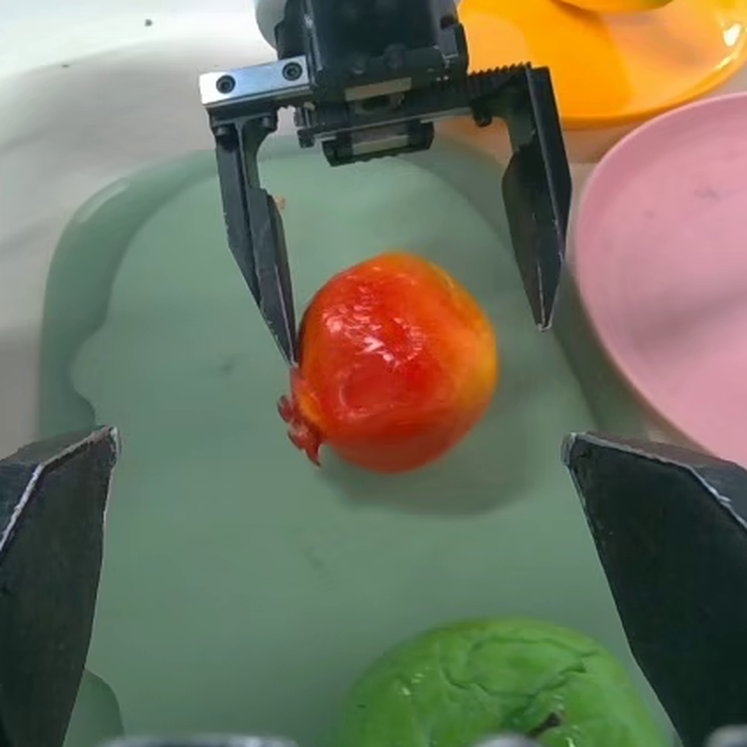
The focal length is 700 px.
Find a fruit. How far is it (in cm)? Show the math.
Position in the image: (394, 378)
Endpoints: (367, 466), (424, 261)
Apparent size = sqrt((424 - 367)^2 + (466 - 261)^2) = 213 px
Actual size: about 6.5 cm
Distance from the camera = focal length * actual size / apparent size = 700 * 6.5 / 213 = 21.4 cm
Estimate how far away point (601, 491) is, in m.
0.093
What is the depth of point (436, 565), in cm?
21.9
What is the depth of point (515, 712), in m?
0.145
